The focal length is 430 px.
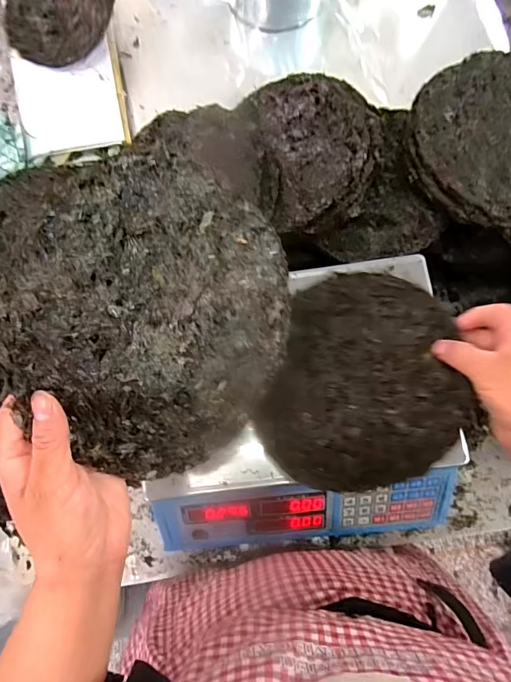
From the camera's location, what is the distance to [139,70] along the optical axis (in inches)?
30.69

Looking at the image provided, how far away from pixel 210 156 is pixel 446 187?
10.69 inches

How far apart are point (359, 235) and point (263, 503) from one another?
347mm

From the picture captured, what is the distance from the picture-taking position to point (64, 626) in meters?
0.22

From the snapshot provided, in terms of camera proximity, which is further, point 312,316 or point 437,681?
point 312,316

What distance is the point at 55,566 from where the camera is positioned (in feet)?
0.71

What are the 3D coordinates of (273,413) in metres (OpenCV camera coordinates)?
(0.016, 0.073, 0.424)

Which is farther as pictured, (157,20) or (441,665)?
(157,20)

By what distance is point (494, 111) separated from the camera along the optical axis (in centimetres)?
55.0

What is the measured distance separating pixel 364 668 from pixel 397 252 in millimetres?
450

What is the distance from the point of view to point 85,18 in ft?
2.40

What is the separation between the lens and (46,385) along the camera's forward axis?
23.4 centimetres

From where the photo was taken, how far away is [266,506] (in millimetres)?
476

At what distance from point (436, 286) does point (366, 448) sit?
15.79 inches

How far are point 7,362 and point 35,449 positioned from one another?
0.164ft

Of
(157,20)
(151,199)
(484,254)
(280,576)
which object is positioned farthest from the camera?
(157,20)

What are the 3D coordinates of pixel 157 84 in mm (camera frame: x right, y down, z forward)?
(-170, -431, 777)

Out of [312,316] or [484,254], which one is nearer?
[312,316]

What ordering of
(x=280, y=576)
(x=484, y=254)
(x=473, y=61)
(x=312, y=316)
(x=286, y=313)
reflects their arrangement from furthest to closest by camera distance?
(x=484, y=254)
(x=473, y=61)
(x=312, y=316)
(x=280, y=576)
(x=286, y=313)

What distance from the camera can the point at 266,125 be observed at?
0.58m

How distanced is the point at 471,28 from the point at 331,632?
2.960ft

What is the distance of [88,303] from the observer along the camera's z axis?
0.24m

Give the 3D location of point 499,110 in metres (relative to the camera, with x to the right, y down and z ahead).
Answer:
(0.273, -0.256, 0.550)
